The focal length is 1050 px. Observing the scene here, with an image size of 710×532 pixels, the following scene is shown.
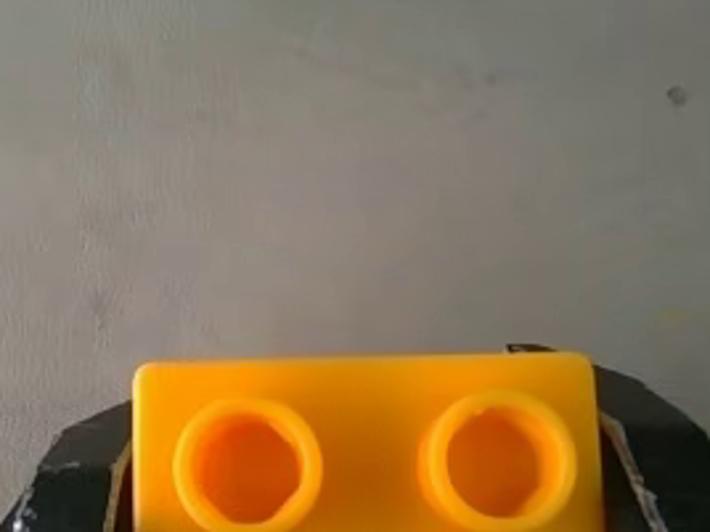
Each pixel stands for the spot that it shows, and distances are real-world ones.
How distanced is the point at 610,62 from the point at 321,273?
4.4cm

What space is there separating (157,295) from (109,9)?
0.039 m

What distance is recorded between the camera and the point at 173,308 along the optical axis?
0.394ft

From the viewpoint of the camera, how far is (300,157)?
0.127 meters

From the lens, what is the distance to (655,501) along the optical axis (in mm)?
74

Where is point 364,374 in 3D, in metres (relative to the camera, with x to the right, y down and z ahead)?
(0.001, 0.008, 0.076)

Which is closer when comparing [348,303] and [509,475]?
[509,475]

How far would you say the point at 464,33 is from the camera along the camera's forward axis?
133mm

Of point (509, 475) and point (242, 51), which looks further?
point (242, 51)

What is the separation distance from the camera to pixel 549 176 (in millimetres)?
126

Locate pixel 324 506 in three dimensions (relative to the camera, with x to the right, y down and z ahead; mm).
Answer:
(-2, 17, 73)

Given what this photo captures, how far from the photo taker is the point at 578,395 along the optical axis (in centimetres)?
7.8

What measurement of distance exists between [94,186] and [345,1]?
0.039 metres

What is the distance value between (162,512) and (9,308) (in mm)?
55

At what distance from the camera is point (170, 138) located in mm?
128

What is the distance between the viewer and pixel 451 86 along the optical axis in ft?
0.430

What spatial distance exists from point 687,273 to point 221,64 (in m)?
0.060

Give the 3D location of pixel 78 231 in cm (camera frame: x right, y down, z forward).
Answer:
(-3.3, -0.4, 12.3)

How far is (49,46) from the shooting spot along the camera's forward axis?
0.429 feet
